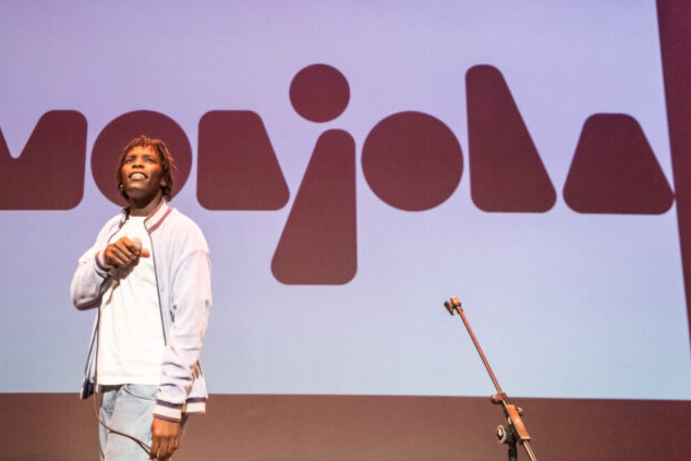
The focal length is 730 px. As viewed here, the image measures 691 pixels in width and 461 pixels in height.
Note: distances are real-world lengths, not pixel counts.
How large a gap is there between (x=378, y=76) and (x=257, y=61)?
0.68 metres

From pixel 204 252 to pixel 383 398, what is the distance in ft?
7.75

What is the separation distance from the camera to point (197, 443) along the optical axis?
3.84 m

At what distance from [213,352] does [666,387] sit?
93.2 inches

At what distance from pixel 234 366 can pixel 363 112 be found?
60.3 inches

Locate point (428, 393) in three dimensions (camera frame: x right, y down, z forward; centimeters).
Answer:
(43, 84, 379)

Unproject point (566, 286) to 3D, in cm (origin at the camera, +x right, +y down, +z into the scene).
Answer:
(116, 29, 389)

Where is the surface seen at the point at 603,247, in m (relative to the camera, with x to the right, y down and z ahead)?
(1.37, 0.09, 3.95)

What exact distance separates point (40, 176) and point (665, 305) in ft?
11.2

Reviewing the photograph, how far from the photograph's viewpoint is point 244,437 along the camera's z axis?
12.6 ft

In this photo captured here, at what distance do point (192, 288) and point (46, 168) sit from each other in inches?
107

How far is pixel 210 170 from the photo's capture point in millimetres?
3951

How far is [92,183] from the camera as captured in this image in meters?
3.93

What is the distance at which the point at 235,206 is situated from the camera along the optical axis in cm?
392

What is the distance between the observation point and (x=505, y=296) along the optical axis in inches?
152

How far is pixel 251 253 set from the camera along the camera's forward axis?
3.86 metres

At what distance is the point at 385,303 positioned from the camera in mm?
3840

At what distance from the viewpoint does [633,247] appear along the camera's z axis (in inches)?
156
